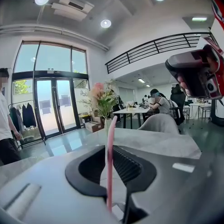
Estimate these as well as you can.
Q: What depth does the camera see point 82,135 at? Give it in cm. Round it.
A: About 235 cm.
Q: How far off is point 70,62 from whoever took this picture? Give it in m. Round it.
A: About 2.70 m.
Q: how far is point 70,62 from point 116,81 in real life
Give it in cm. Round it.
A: About 333 cm.
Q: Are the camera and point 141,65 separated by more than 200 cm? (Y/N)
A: Y.
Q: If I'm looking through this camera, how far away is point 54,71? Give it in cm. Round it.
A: About 212 cm.
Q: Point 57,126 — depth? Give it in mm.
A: About 2337 mm.
